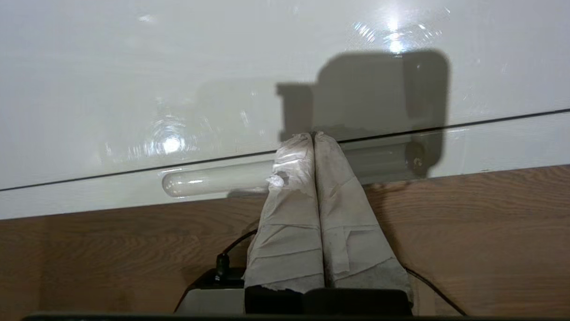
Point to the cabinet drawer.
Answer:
[500,137]

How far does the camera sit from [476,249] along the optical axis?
699 millimetres

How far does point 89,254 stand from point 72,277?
0.522ft

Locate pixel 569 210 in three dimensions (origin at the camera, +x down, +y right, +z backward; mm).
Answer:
(105, 597, -627)

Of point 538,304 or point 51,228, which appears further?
point 51,228

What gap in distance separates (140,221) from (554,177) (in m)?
1.080

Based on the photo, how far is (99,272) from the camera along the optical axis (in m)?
1.063

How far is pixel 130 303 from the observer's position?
1062 mm

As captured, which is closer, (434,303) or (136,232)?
(434,303)

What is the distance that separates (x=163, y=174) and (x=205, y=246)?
1.875 ft

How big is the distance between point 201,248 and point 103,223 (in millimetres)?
361

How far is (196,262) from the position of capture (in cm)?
93.2

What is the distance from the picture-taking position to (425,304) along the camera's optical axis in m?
0.772

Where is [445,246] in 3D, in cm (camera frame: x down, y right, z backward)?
(20.4, 38.2, -71.6)

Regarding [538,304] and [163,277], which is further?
[163,277]

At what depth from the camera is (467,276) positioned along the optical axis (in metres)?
0.722

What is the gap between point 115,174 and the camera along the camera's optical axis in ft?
1.381

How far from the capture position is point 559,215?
2.082 feet
